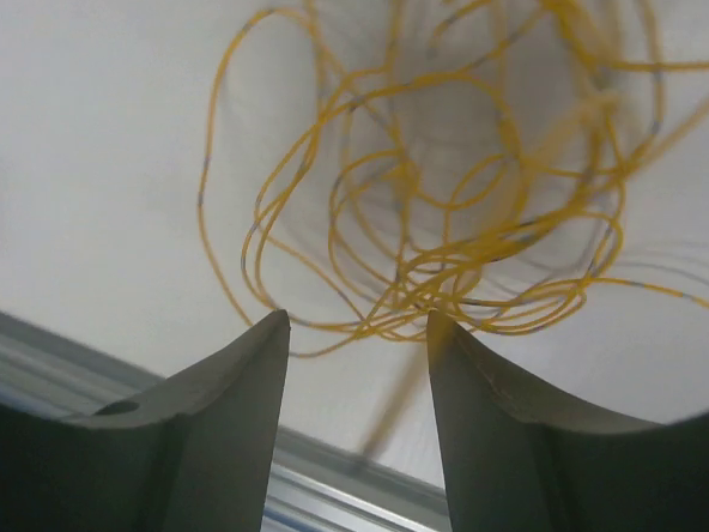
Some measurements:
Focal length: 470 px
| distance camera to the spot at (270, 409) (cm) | 12.0 |
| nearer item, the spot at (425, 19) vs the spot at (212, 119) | spot at (425, 19) |
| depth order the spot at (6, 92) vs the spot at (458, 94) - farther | spot at (6, 92) |
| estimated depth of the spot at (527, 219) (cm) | 15.6 |
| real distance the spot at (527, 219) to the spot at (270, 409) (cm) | 10.3 |
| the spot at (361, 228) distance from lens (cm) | 17.6 |
